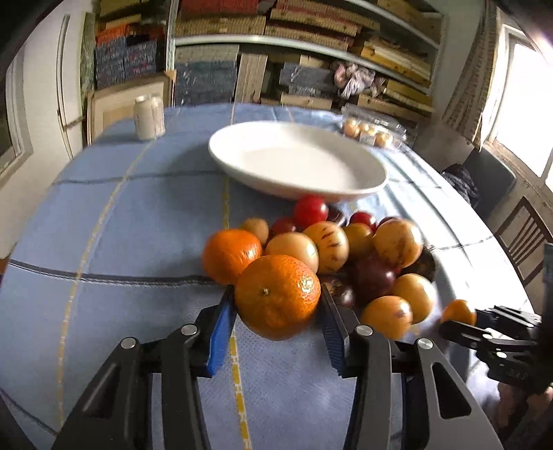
Prompt: In top-left-origin pixel coordinates, would checking whether the y of the big orange at (277, 291) is below the y of the white drink can at (148, 116) numerically return true?
Response: No.

Prompt: To crop the big orange at (277, 291) out of this picture while leaving the white drink can at (148, 116) in, which edge, right or left, should the crop come from?
Response: Right.

Prompt: Would it be a mistake to say the big orange at (277, 291) is farther from the camera than the white drink can at (148, 116)?
Response: Yes.

Prompt: Suppose the white drink can at (148, 116) leans over sideways onto the big orange at (277, 291). Which side of the white drink can at (148, 116) should be propped, right or left, camera's view?
Response: Right.

